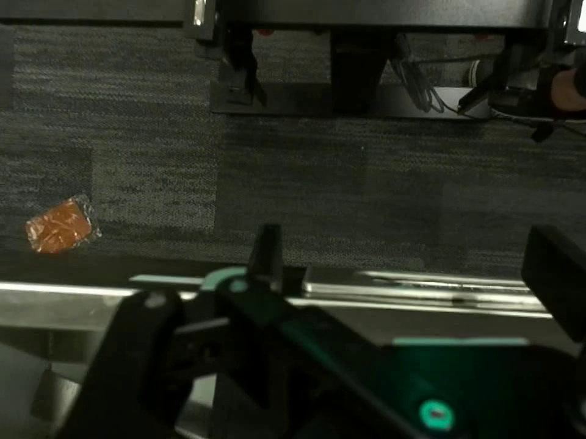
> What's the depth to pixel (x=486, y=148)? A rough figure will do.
99 centimeters.
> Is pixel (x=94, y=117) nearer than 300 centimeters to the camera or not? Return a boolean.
True
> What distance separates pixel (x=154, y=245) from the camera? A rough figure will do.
109 centimeters.
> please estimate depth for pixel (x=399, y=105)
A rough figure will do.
97 centimeters.
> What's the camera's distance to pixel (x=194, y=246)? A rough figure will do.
108 centimeters.
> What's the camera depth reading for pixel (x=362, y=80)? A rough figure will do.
69 centimeters.
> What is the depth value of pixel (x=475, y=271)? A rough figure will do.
100 centimeters.
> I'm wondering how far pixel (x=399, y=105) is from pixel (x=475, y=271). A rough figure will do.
42 centimeters.
